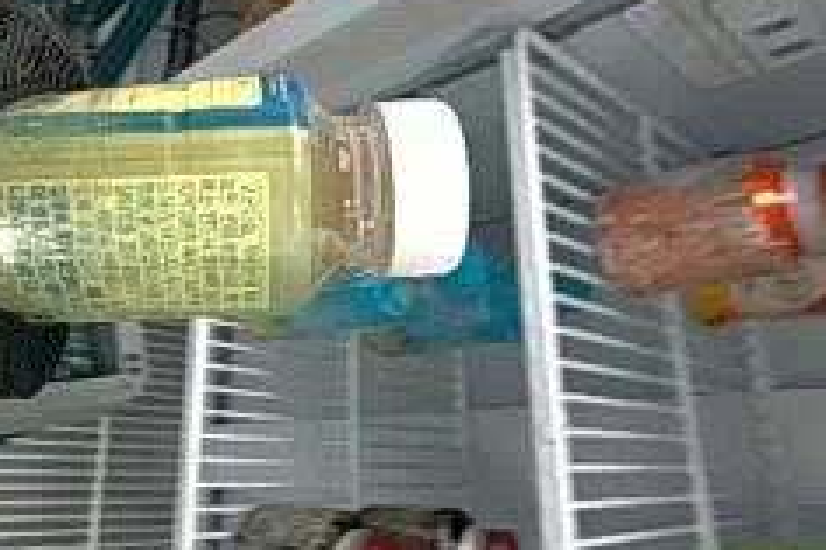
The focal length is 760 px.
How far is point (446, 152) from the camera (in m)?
0.161
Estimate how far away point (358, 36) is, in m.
0.481
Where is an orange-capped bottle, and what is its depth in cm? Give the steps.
Location: (722, 222)
Endpoints: (727, 163), (747, 273)
Apparent size = sqrt((747 - 727)^2 + (273 - 163)^2) = 112 px
True size: about 5.8 cm
Depth = focal length * true size / apparent size = 760 * 5.8 / 112 = 39.4 cm
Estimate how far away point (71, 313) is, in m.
0.160
